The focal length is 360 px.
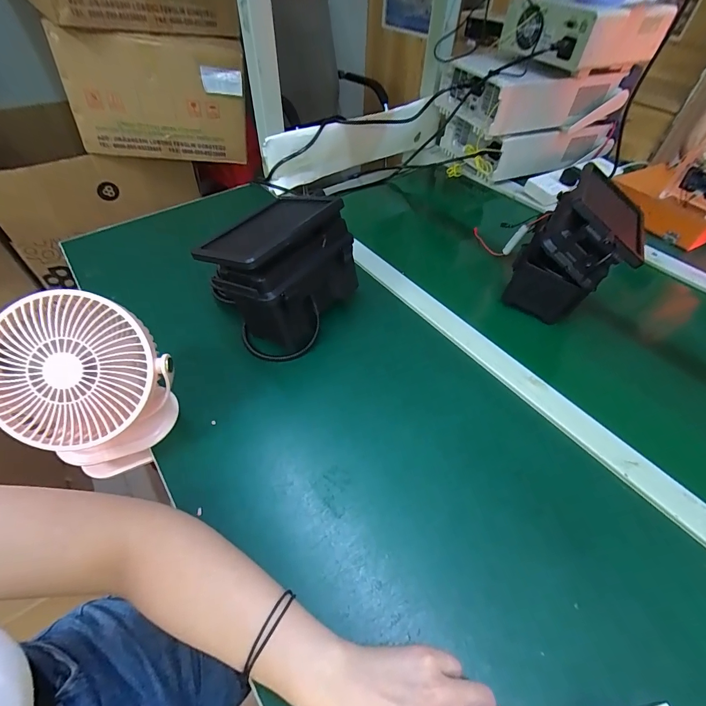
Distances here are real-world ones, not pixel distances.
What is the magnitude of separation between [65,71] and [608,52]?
130.3cm

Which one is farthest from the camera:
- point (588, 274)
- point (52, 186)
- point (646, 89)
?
point (646, 89)

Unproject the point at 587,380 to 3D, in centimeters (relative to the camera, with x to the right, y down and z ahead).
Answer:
(40.8, 4.7, 63.2)

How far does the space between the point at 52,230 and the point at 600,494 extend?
61.26 inches

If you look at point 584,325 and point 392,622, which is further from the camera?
point 584,325

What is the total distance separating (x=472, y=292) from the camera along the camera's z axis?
955 millimetres

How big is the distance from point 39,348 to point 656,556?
62.1 cm

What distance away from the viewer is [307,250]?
455mm

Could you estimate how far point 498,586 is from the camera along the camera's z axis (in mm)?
341

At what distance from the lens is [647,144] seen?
1751 mm

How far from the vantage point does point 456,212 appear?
0.89 meters

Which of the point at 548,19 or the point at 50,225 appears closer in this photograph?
the point at 548,19

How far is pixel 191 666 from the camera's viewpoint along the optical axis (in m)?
0.41

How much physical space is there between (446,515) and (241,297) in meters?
0.34

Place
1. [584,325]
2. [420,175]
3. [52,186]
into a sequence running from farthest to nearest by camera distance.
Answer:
[52,186]
[420,175]
[584,325]

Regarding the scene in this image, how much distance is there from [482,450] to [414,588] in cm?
16.7

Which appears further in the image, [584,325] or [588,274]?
[584,325]

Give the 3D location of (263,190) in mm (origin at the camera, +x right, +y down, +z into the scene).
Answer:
(-196, -353, 790)

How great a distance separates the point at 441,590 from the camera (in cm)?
33.6

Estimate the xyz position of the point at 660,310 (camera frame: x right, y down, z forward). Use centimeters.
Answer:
(91.8, -12.8, 108.5)

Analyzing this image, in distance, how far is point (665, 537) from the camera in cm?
36.0

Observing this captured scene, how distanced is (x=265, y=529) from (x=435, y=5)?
3.283 ft

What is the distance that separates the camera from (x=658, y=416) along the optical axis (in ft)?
1.98
